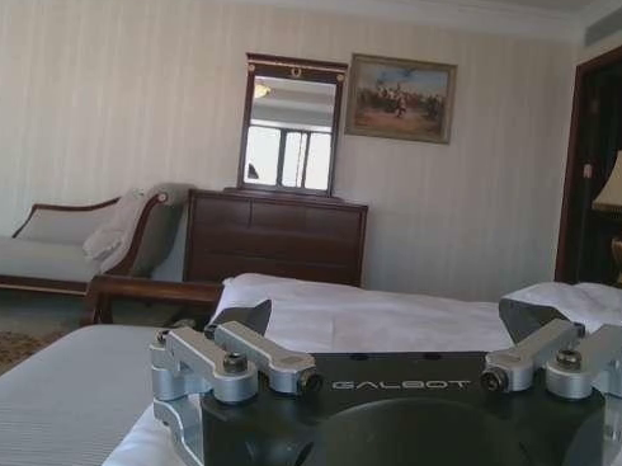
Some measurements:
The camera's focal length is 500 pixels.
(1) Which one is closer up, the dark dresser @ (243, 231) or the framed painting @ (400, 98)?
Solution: the dark dresser
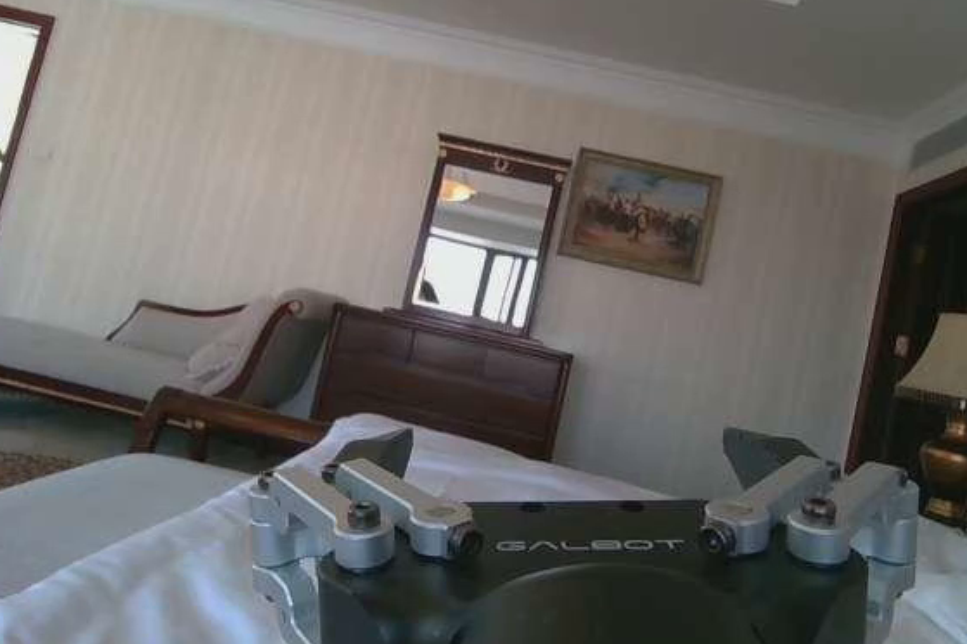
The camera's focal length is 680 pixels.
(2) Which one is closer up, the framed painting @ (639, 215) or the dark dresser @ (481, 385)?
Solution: the dark dresser
